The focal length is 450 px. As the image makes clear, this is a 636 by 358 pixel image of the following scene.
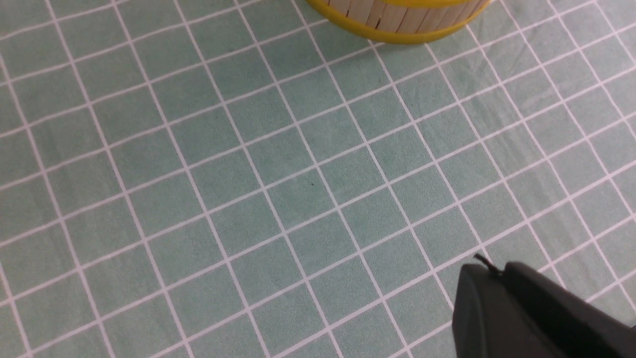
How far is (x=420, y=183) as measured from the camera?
0.383 metres

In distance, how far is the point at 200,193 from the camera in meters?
0.351

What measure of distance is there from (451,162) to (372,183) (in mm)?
75

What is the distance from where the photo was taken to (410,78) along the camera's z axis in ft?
1.347

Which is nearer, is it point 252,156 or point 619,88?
point 252,156

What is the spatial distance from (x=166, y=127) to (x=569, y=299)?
0.327 metres

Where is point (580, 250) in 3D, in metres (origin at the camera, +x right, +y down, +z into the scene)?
(0.223, 0.057, 0.388)

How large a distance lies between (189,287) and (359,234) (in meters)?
0.136

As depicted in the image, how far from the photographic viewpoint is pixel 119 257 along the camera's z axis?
0.329 meters

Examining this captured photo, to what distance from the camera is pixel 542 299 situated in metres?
0.097

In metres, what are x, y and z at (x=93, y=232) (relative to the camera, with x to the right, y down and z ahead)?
(-0.167, 0.035, 0.331)

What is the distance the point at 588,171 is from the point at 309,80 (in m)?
0.267

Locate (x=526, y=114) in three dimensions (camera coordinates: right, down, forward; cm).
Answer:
(19.1, -6.5, 42.0)

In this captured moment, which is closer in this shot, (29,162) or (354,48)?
(29,162)

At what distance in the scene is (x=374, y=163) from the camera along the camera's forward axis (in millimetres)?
381

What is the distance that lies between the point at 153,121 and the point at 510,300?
326 mm

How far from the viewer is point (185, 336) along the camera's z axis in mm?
320

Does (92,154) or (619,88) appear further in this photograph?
(619,88)

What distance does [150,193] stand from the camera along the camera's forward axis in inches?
13.60

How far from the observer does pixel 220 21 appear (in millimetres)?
396

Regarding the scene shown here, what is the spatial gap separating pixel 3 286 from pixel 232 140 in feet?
0.627
